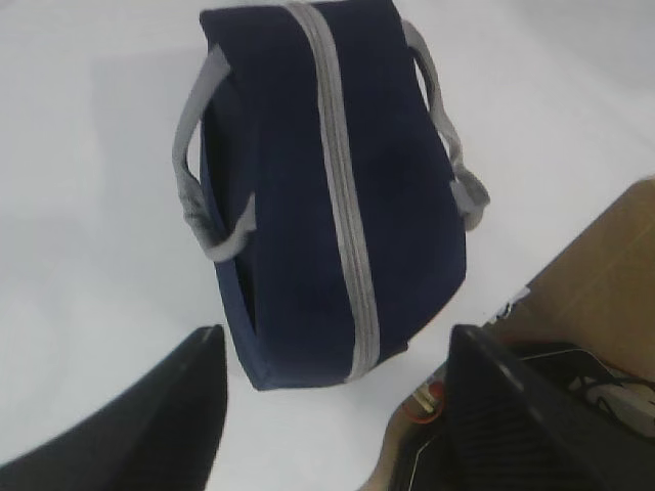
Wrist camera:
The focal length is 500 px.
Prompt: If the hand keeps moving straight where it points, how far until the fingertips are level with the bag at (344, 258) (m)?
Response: 0.140 m

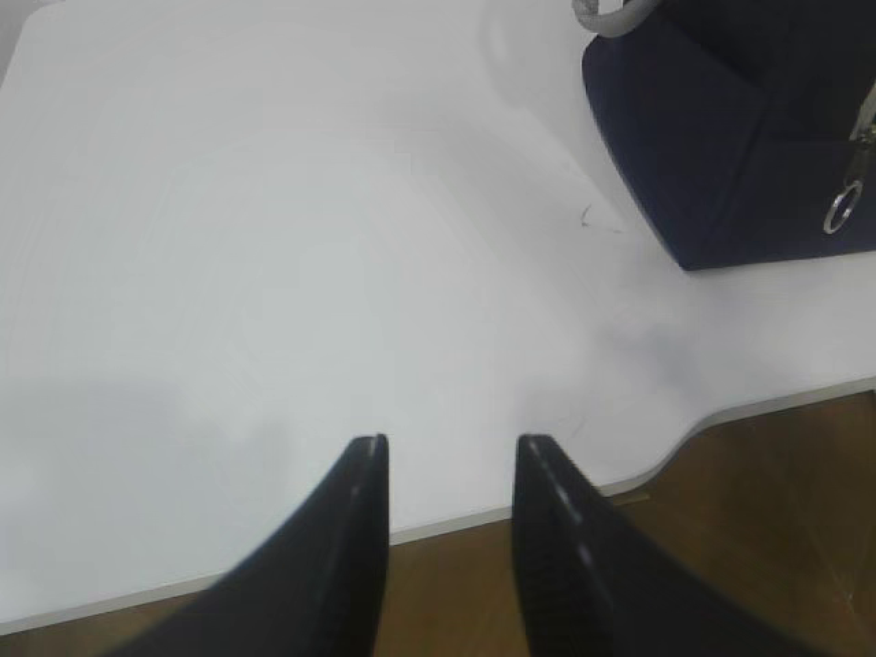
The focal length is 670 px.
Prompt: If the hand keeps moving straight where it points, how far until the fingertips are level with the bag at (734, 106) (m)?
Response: 0.241 m

